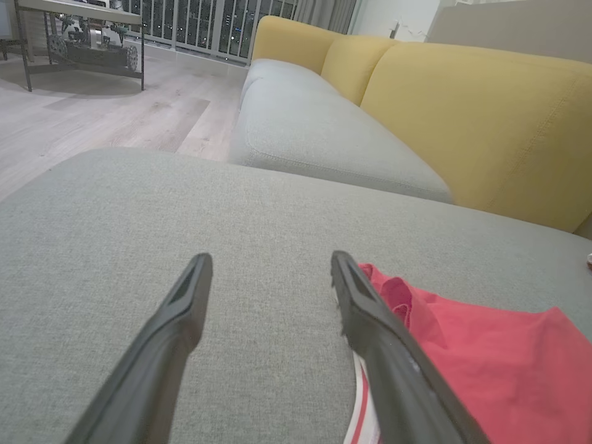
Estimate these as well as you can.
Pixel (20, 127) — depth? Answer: 44.5 inches
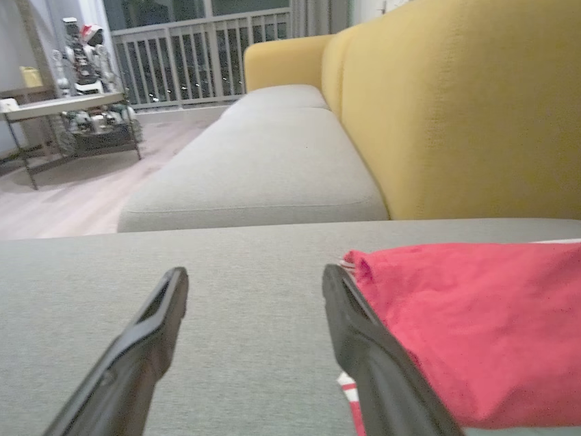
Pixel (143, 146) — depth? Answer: 101.5 inches
